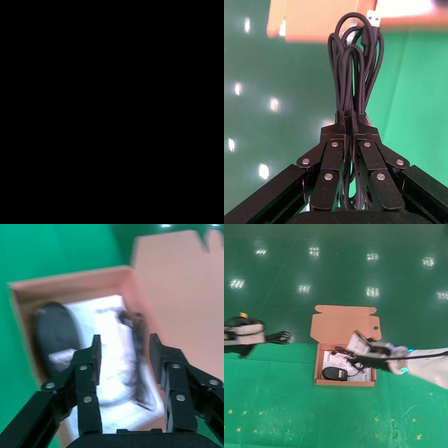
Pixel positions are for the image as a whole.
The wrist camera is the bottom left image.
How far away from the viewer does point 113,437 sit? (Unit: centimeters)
6.9
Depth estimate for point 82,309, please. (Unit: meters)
0.312
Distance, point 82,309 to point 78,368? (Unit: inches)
8.0
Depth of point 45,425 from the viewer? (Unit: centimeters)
9.2
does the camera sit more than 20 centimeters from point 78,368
No.
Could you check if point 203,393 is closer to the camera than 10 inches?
Yes.
